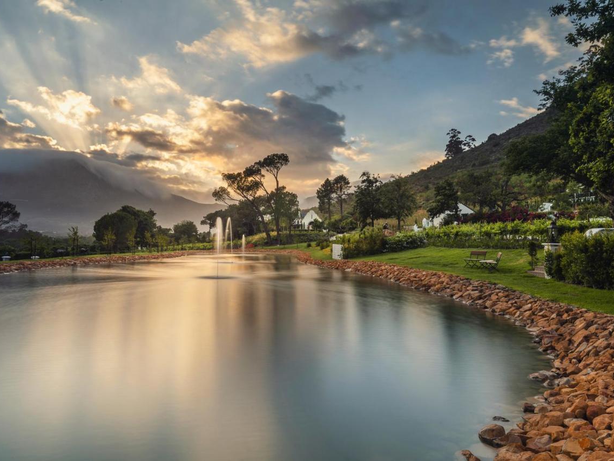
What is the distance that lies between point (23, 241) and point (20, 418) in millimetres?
39525

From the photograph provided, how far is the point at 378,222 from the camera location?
6348cm

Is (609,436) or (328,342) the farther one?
(328,342)

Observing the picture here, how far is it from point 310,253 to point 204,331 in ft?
110

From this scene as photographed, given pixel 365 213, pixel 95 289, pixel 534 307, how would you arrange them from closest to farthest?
pixel 534 307 < pixel 95 289 < pixel 365 213

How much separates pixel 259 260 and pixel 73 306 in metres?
24.0

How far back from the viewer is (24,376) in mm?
7026

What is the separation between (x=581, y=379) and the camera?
20.1ft

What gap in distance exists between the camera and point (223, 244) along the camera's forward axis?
2664 inches

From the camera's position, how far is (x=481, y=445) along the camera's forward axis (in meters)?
4.63

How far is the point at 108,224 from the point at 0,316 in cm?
4947

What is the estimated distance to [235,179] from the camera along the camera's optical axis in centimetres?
6742

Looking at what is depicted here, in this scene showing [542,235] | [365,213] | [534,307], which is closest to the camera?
[534,307]

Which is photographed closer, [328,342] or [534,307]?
[328,342]

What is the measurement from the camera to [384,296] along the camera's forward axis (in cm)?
1588

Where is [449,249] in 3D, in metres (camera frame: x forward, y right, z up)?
(28.57, 10.62, -1.45)

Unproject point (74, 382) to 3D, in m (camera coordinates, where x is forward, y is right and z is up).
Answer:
(6.73, -4.10, -2.68)

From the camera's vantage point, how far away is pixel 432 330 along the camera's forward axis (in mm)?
10388

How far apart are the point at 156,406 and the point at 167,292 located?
487 inches

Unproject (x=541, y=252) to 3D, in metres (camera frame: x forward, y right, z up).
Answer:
(22.43, 13.71, -1.26)

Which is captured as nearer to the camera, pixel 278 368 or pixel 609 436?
pixel 609 436

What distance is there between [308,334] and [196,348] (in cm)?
286

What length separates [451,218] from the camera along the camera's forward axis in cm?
5100
